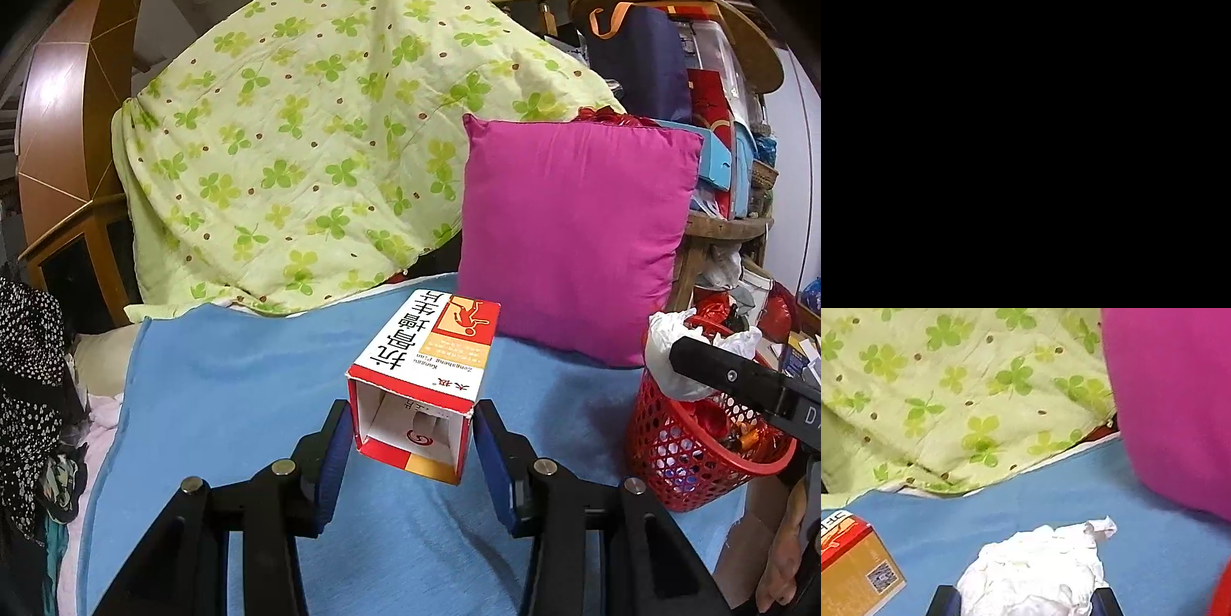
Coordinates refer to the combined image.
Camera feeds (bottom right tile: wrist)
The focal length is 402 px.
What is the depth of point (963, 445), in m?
0.93
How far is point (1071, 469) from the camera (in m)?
0.71
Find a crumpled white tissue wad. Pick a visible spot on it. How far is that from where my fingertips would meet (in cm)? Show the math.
Where the fingertips would meet: pixel (1022, 600), depth ~ 12.9 cm
Crumpled white tissue wad: pixel (1036, 611), depth ~ 10.6 cm
Forward = object depth - fingertip depth = 10.6 - 12.9 = -2.3 cm
Right of the fingertips ~ 0.4 cm
Down from the fingertips ~ -0.3 cm
Total distance = sqrt(forward**2 + right**2 + down**2) = sqrt((-2.3)**2 + 0.4**2 + (-0.3)**2) = 2.4 cm
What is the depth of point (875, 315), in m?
0.98
